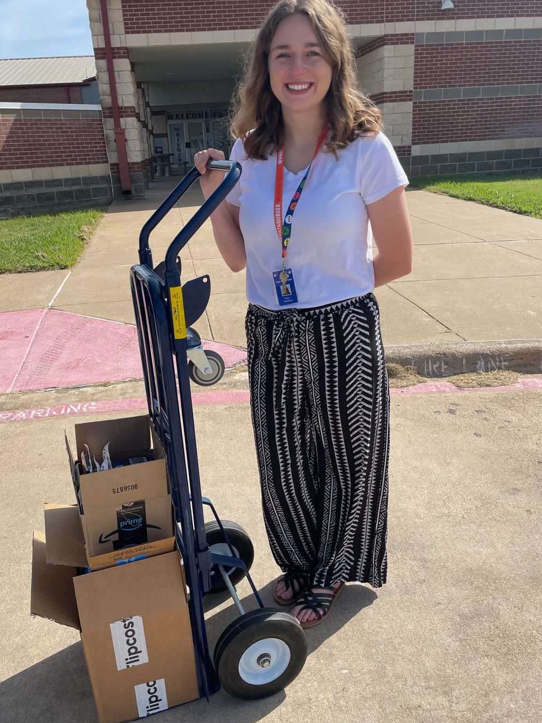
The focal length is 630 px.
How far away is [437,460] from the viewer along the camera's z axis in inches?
134

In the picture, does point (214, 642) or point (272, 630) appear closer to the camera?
point (272, 630)

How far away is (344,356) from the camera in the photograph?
6.84 ft

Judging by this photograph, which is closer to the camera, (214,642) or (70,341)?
(214,642)

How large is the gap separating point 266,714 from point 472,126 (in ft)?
54.4

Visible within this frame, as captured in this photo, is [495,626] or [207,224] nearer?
[495,626]

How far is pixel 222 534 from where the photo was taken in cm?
244

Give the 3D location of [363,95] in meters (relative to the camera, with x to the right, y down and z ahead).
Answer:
(0.31, -0.88, 2.09)

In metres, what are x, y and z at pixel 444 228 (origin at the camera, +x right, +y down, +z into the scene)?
(2.51, -1.92, 9.21)

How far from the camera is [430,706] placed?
1956 mm

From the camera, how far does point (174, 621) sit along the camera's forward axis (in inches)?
73.1

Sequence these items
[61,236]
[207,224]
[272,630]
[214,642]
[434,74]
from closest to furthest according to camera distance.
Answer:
[272,630], [214,642], [61,236], [207,224], [434,74]

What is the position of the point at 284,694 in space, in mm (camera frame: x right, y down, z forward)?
(42, 1073, 2031)

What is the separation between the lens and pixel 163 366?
5.78 feet

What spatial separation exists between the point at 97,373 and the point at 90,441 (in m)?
2.62

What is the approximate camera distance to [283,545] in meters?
2.43

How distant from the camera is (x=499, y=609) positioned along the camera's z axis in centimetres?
235

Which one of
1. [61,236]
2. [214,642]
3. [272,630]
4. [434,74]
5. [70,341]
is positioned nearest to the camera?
[272,630]

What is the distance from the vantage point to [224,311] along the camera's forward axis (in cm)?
587

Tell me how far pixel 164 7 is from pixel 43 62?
80.4ft

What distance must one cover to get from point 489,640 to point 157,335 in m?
1.55

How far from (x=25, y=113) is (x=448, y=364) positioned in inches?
482

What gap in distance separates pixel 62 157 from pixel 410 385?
39.7 ft
